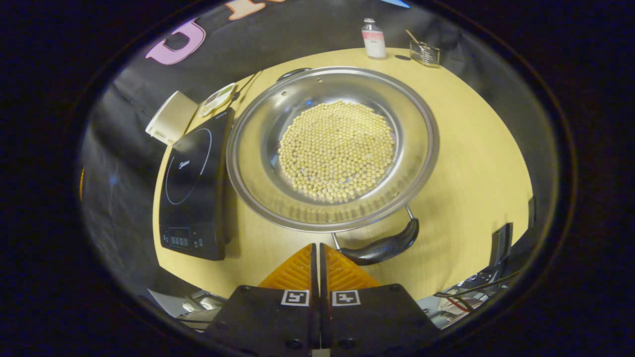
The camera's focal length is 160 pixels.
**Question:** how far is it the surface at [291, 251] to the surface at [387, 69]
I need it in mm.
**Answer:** around 519 mm

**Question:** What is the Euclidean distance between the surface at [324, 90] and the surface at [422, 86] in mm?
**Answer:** around 246 mm

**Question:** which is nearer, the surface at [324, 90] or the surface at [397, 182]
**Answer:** the surface at [397, 182]

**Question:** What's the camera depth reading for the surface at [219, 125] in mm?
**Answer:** around 272 mm

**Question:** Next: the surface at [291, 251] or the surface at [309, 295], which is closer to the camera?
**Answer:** the surface at [309, 295]

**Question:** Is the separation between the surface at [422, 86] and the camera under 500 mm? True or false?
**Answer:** true

